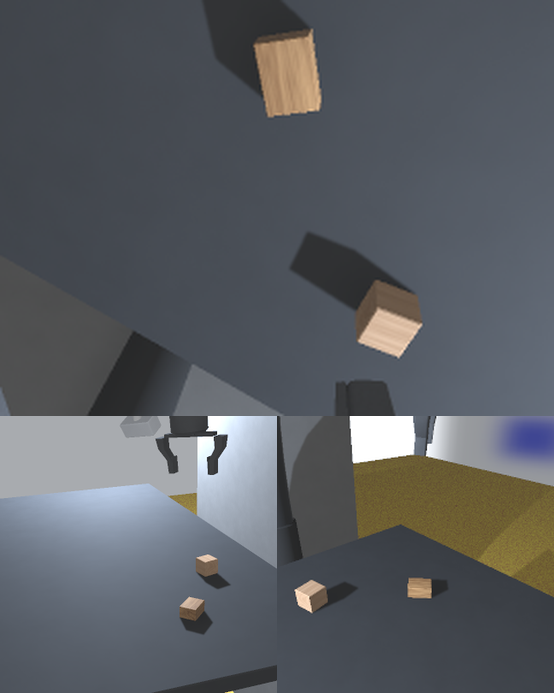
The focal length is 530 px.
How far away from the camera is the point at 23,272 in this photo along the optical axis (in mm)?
749

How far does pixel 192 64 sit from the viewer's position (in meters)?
0.345

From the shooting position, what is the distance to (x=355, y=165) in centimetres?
36.2

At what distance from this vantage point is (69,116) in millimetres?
373

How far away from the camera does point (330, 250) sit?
39.6cm

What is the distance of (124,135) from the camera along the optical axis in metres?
0.374

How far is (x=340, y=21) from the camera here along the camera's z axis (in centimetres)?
32.1

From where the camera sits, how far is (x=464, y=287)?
0.396 metres
